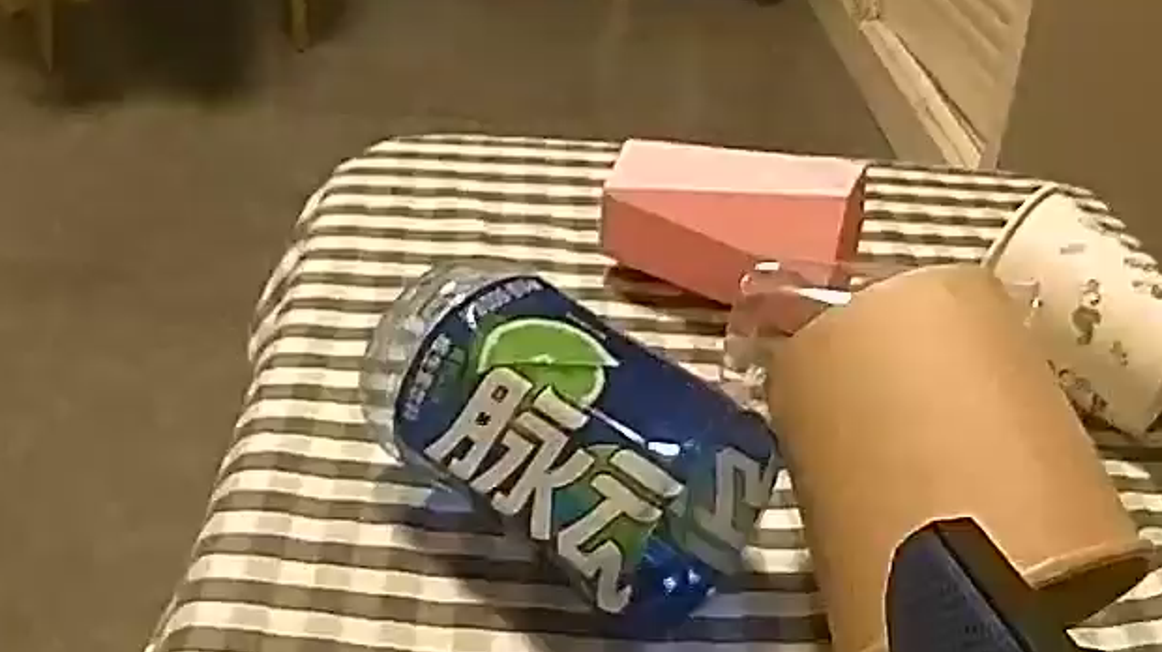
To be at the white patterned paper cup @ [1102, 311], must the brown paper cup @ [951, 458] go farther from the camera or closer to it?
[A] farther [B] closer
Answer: A
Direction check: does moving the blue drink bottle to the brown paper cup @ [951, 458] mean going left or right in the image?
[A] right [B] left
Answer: A
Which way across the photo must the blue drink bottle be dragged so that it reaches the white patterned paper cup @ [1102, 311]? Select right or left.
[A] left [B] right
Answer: B
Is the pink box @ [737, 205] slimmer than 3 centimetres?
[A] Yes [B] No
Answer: B
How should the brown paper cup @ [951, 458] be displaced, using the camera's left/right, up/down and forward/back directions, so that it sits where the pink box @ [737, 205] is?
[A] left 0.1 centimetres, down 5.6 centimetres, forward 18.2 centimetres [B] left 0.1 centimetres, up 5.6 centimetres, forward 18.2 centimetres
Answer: B
